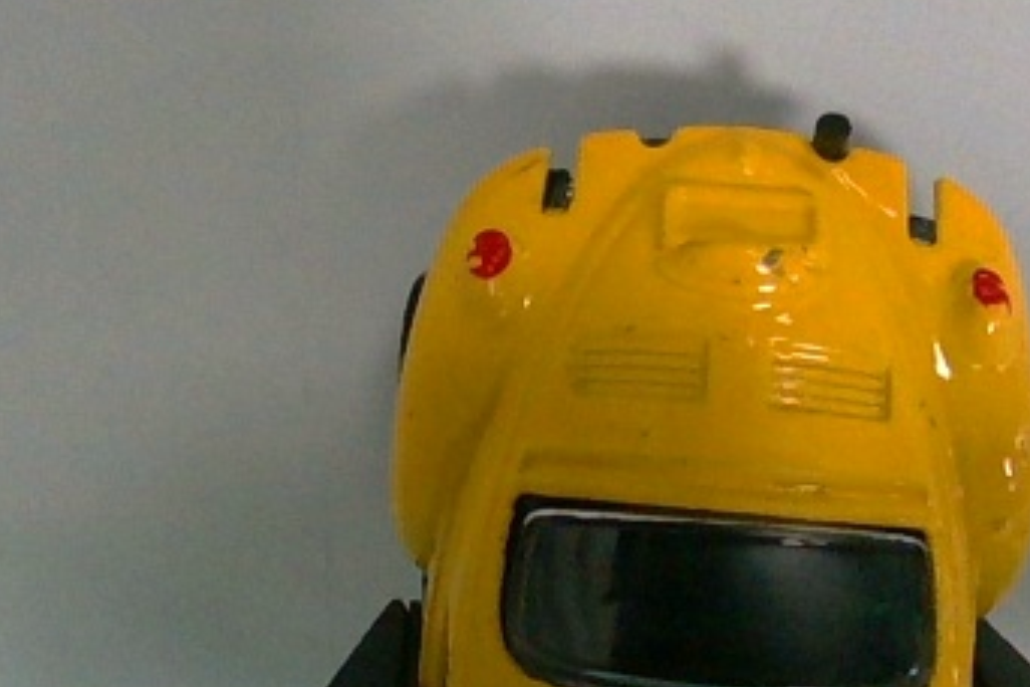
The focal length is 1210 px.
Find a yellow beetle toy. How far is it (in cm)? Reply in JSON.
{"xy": [718, 613], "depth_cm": 7.4}
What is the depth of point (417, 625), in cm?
8.8
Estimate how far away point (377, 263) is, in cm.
11.6
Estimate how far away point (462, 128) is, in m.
0.108
